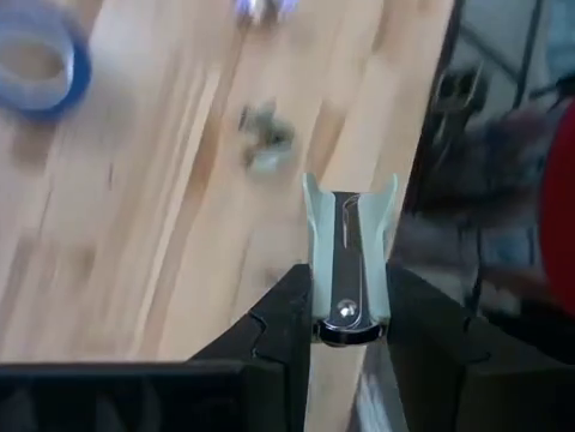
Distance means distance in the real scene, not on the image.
Please compute the straight-line distance between pixel [0, 169] and pixel [279, 137]. A rough figure will do. Reply in plain English. Answer: As the crow flies, pixel [0, 169] to pixel [279, 137] is 19 centimetres.
Which is closer: pixel [101, 99], pixel [212, 253]? Reply in plain English. Answer: When pixel [101, 99] and pixel [212, 253] are compared by distance to the camera, the closer is pixel [101, 99].
What's the distance from my viewpoint to pixel [350, 334]? A rough figure will do. Reply in plain English. Answer: Pixel [350, 334] sits 9 centimetres from the camera.
Depth comparison between pixel [0, 169] and pixel [279, 137]: which is farther? Reply in plain English. Answer: Checking pixel [0, 169] against pixel [279, 137], the farther from the camera turns out to be pixel [279, 137].
